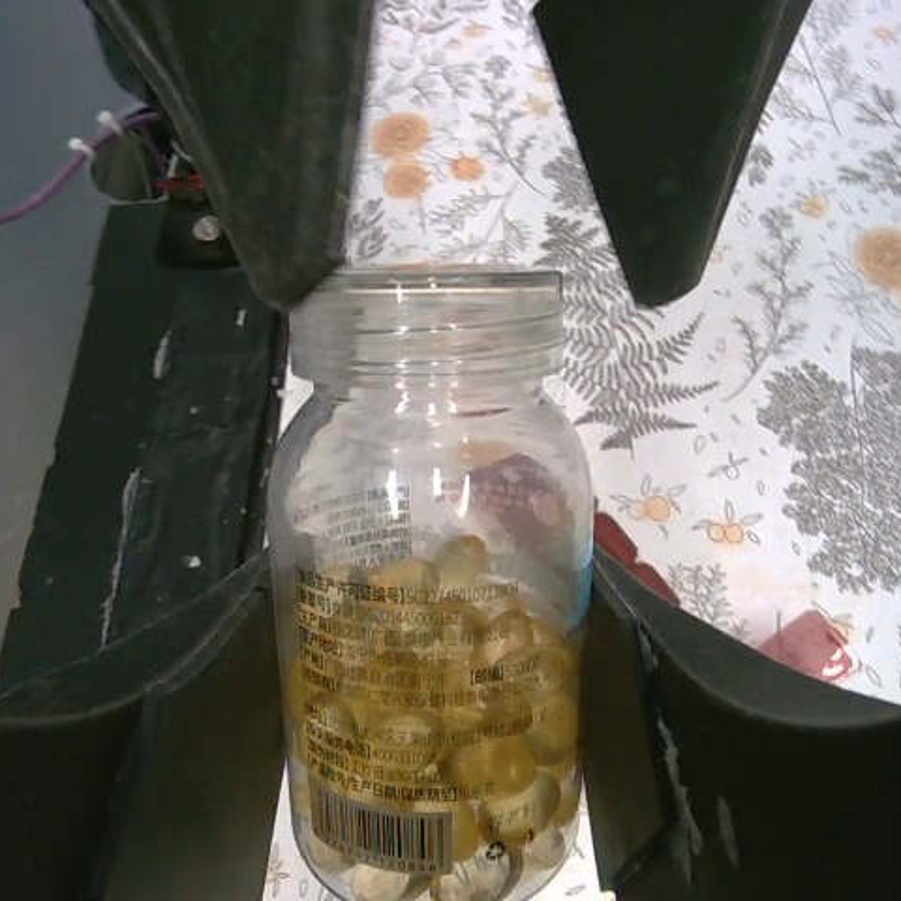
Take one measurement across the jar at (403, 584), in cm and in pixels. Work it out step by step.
Physical size ≈ 4.7 cm
Edges: (274, 584), (588, 584)
Size in the image = 588 − 274 = 314 px
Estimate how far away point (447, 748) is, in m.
0.100
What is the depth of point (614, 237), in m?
0.158
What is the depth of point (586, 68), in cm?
15.7
